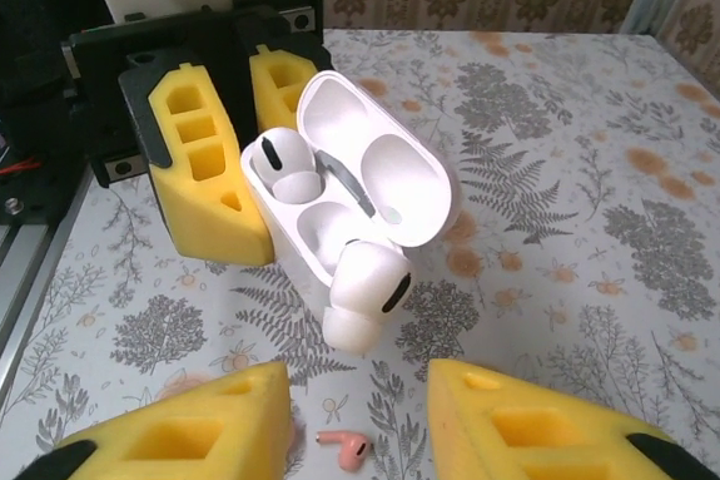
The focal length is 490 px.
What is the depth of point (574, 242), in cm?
42.3
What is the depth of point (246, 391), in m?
0.079
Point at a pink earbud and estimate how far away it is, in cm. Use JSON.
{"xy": [356, 445], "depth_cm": 28.5}
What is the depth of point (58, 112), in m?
0.416
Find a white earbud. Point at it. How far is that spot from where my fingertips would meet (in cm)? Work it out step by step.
Where the fingertips would meet: pixel (359, 384), depth ≈ 9.3 cm
White earbud: pixel (372, 280), depth ≈ 11.0 cm
Forward = object depth - fingertip depth = 11.0 - 9.3 = 1.7 cm
Right of the fingertips ≈ 0.3 cm
Down from the fingertips ≈ -1.7 cm
Total distance = √(forward² + right² + down²) = √(1.7² + 0.3² + (-1.7)²) = 2.4 cm
